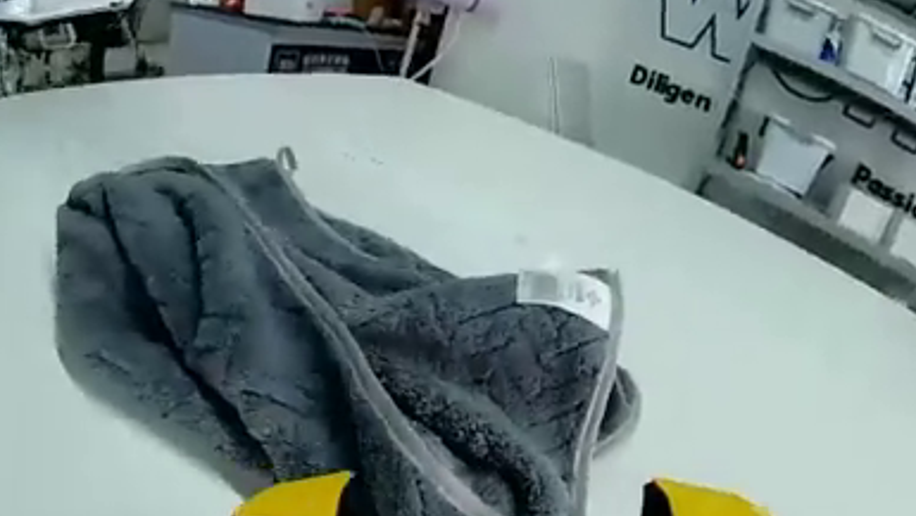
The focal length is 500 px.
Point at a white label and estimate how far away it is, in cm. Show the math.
Pixel: (579, 296)
Endpoints: (518, 278), (609, 306)
Span in the image = √((609 - 518)² + (306 - 278)²) = 95 px
Physical span ≈ 5.1 cm
Distance = focal length · physical span / span in the image = 500 · 5.1 / 95 = 26.8 cm
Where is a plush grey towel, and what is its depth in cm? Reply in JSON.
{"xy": [267, 326], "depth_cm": 20.5}
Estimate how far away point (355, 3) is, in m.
2.805
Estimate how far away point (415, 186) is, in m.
0.548
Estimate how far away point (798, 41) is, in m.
1.841
